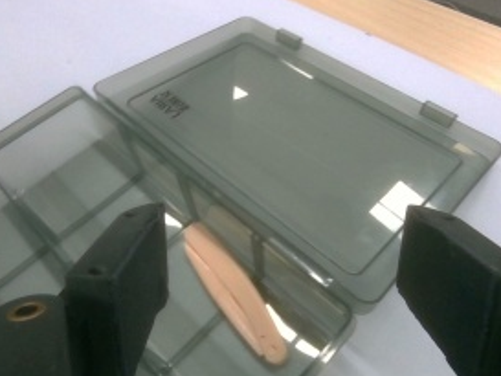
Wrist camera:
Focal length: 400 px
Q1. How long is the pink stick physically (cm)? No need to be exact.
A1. 8 cm

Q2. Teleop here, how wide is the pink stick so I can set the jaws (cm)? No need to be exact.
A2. 2 cm

